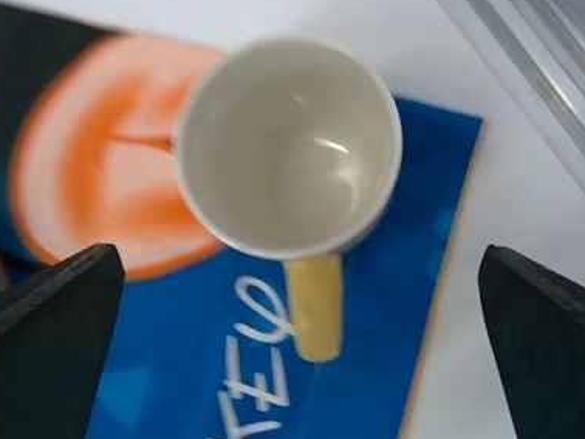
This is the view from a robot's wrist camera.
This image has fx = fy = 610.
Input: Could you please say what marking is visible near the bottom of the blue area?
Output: There is white lettering printed on the blue area.
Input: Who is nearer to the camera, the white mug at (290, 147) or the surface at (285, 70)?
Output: the surface at (285, 70)
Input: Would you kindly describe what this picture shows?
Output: A whitish cup with a yellow handle sits on a blue printed item with an orange design, between two dark gripper fingers.
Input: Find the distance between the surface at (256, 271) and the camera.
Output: 30.2 cm
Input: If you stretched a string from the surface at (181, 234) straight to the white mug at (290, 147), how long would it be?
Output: 7.0 cm
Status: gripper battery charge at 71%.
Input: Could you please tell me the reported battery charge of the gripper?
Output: The gripper battery charge is reported as 71%.
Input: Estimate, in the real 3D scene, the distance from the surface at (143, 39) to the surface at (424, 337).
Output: 21.3 cm
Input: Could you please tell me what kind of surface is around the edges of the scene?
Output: A plain white surface is visible on the right side and along the top.
